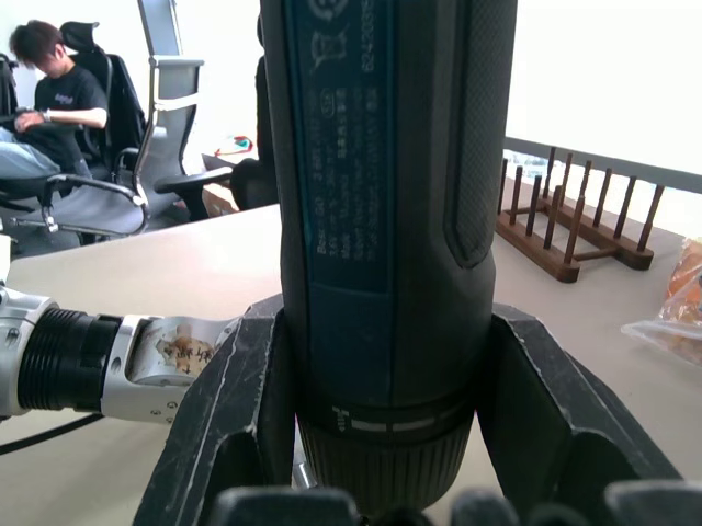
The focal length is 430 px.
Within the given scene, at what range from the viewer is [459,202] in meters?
0.061

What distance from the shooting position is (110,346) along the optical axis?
0.796 ft

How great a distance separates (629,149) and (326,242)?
834 mm

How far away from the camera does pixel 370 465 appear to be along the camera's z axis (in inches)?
3.10

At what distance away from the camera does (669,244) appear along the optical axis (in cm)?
57.3

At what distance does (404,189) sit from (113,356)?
0.238 metres

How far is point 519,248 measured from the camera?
1.858 ft

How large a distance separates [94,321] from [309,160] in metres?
0.242

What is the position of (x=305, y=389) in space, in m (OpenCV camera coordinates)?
(-0.008, 0.024, 0.079)

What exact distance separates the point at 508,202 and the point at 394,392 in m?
0.708

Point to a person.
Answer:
[43, 88]

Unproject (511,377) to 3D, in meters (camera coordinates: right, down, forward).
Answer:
(0.027, 0.020, 0.071)

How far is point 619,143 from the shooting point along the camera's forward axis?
2.420ft

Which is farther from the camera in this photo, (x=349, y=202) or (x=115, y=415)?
(x=115, y=415)

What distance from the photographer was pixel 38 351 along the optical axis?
230 millimetres

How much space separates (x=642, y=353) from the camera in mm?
378

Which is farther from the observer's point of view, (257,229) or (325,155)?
(257,229)

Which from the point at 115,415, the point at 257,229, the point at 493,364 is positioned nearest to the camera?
the point at 493,364
